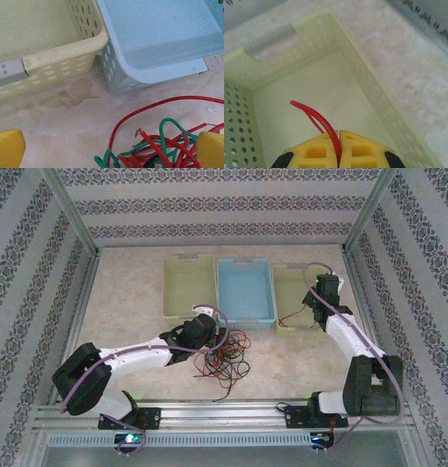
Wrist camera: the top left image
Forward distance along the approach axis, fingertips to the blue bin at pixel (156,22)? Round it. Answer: 0.18 meters
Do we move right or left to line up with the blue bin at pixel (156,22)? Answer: right
